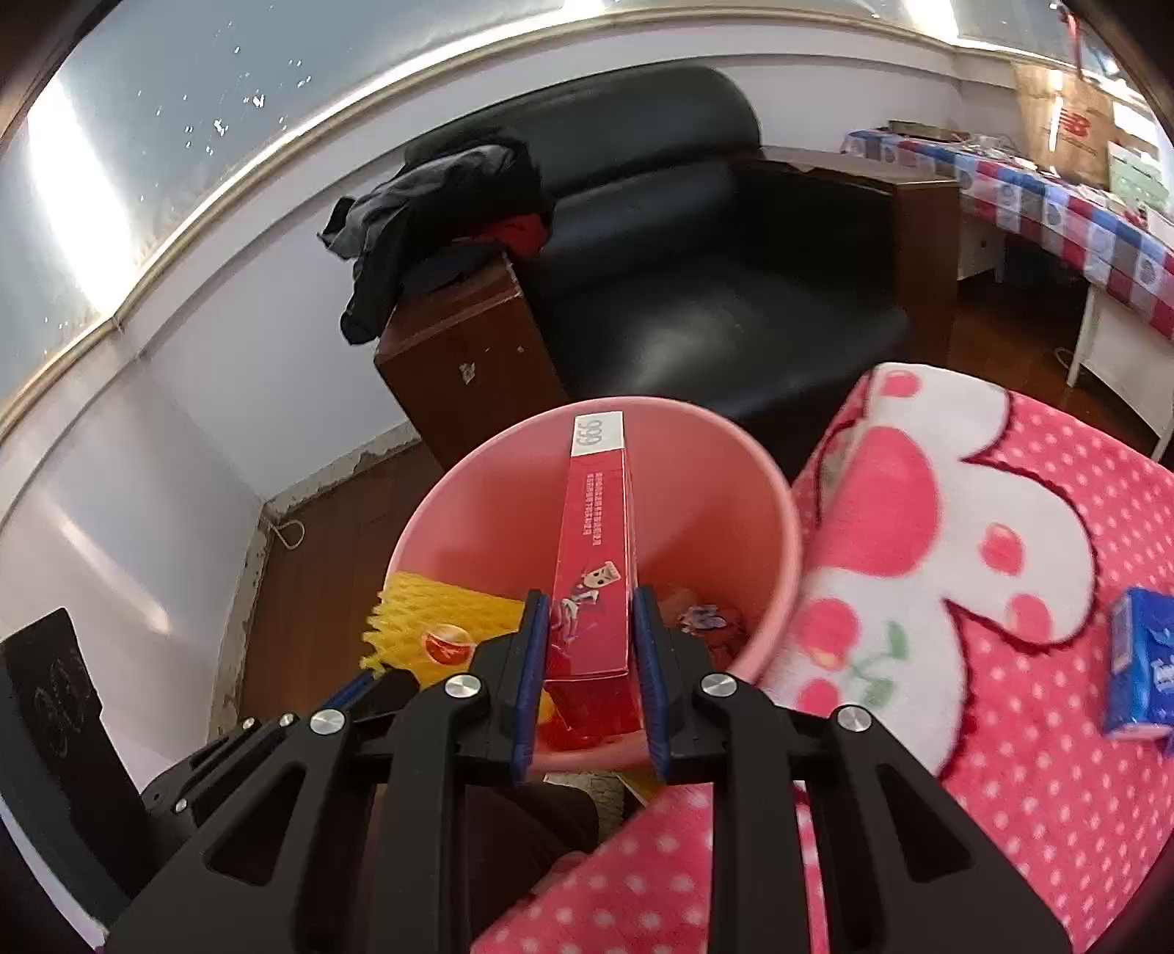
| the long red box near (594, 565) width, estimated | 1 inch |
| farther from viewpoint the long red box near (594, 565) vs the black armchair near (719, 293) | the black armchair |
